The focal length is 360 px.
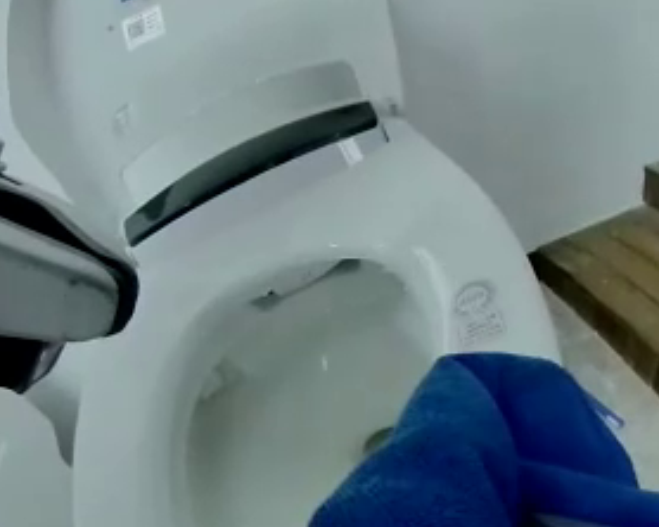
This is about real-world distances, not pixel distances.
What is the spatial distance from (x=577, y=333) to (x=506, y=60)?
0.550 m

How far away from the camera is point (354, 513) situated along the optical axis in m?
0.076

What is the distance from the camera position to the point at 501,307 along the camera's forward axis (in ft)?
0.553

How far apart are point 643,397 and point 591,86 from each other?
2.093ft

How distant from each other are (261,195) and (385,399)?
0.927ft

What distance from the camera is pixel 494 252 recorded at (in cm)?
20.3

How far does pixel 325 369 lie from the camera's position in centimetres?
46.6

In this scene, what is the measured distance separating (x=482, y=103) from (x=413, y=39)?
167mm

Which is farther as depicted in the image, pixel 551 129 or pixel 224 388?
pixel 551 129

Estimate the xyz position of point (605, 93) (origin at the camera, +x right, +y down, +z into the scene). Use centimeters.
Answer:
(52.8, -39.7, 58.7)

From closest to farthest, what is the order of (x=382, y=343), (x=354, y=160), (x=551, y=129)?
(x=354, y=160)
(x=382, y=343)
(x=551, y=129)

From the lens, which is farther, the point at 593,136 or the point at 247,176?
the point at 593,136

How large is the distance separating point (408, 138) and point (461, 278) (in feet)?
0.756

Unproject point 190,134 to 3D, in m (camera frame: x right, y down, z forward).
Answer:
(-0.177, -0.160, 0.477)

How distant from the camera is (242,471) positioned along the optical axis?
403 millimetres

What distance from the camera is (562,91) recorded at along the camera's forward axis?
59.1 cm

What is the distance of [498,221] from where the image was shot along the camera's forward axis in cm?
22.6

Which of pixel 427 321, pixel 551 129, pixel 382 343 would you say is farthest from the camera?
pixel 551 129

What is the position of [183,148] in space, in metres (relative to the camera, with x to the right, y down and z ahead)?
(-0.187, -0.144, 0.482)

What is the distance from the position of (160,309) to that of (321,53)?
337 millimetres

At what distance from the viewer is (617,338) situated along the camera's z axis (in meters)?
0.494

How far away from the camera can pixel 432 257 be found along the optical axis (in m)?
0.245
